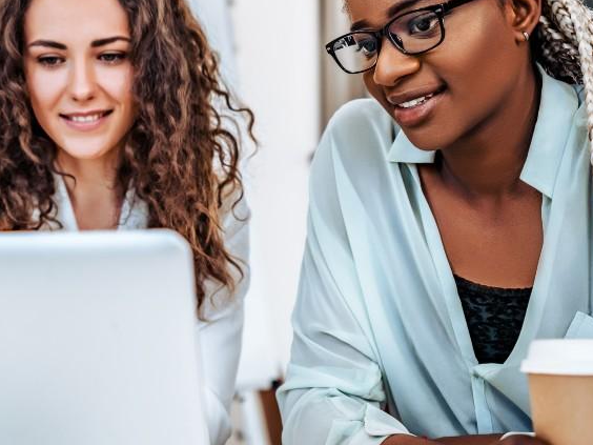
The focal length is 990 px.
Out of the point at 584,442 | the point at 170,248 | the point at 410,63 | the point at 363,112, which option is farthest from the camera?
the point at 363,112

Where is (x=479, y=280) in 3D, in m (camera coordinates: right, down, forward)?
(0.22, 0.07, 1.23)

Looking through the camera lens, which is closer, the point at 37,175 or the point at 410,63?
the point at 410,63

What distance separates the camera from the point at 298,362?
47.0 inches

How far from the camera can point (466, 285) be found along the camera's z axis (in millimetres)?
1222

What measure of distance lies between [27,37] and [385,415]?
94 cm

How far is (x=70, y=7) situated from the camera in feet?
5.27

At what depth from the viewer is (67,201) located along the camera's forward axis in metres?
1.62

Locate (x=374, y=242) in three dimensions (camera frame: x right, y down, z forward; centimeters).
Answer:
(10, 3, 126)

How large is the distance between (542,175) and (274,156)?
2686mm

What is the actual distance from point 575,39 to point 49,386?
0.84 m

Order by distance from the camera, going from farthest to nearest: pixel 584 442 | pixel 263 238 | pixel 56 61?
1. pixel 263 238
2. pixel 56 61
3. pixel 584 442

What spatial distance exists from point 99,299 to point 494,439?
1.72ft

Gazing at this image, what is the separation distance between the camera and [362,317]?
1.23m

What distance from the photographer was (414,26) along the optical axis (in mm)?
1126

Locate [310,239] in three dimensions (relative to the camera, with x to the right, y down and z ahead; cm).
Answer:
(2, 2, 131)

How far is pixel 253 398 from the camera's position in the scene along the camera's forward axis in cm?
317

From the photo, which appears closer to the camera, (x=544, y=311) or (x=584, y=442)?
(x=584, y=442)

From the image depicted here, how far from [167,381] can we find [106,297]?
61 millimetres

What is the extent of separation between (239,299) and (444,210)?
0.40m

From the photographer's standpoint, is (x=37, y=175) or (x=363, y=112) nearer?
(x=363, y=112)

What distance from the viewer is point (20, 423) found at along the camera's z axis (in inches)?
23.9

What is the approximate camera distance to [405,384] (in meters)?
1.23
